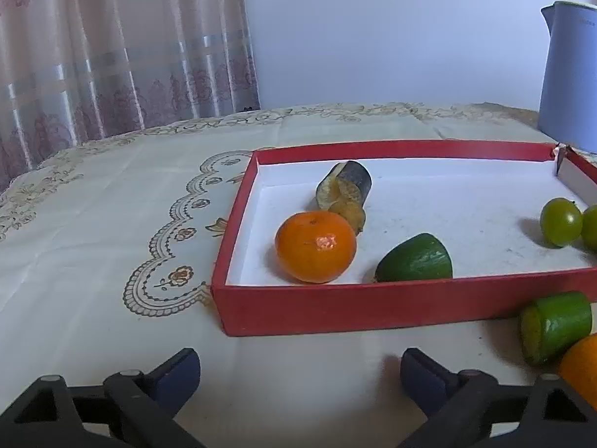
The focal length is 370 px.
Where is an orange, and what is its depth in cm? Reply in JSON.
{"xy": [315, 242], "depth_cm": 19.0}
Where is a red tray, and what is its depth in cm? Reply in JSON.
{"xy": [479, 175], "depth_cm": 30.8}
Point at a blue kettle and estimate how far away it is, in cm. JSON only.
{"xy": [582, 111], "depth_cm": 37.7}
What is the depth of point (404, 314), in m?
0.168
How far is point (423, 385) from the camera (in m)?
0.118
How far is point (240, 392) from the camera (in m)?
0.154
